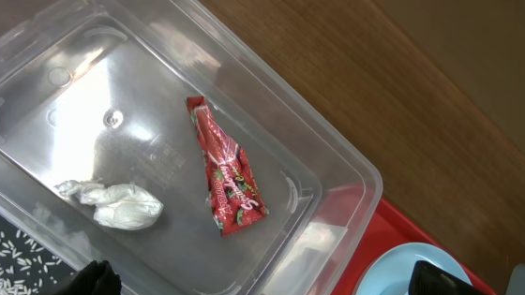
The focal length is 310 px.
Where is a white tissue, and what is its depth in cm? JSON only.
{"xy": [127, 207], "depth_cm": 24.7}
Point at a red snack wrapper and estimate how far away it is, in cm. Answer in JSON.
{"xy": [238, 206], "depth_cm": 29.6}
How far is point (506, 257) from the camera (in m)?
0.42
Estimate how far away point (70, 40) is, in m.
0.28
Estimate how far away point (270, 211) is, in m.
0.32
